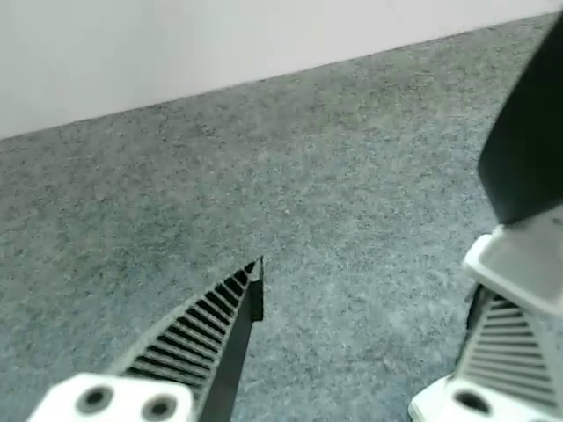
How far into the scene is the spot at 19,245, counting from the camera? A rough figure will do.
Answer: 30 centimeters.
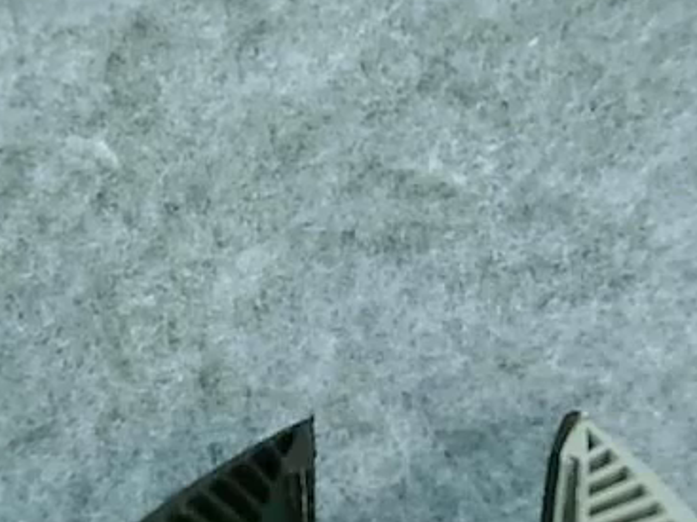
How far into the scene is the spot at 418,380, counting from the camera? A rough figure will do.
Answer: 13 centimeters.
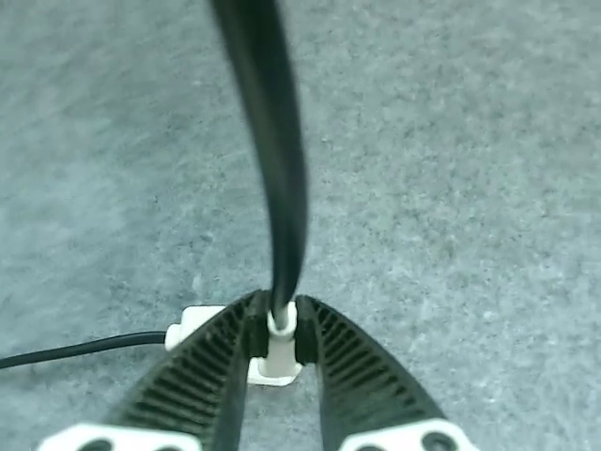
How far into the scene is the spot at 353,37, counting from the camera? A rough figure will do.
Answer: 23 centimeters.
